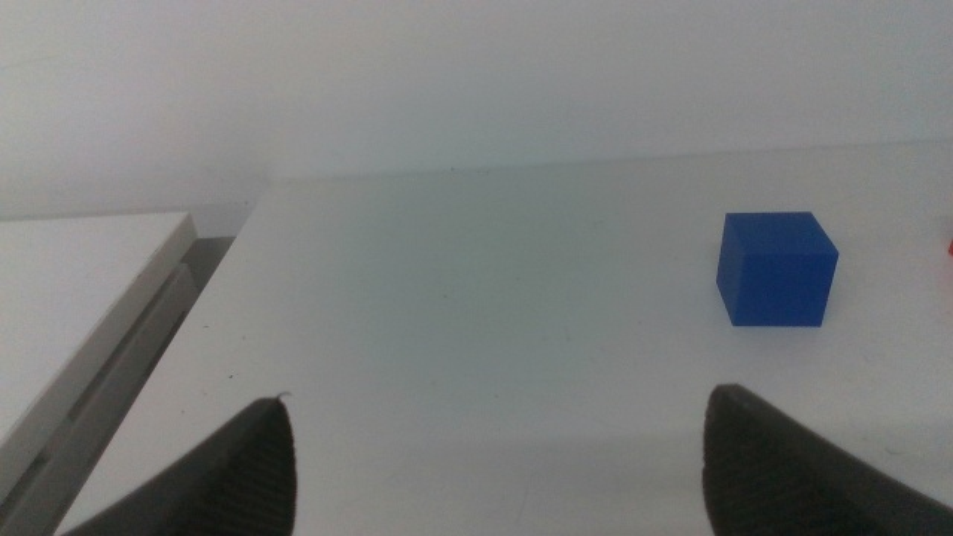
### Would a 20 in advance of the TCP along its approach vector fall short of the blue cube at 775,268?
nope

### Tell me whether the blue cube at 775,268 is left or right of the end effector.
right

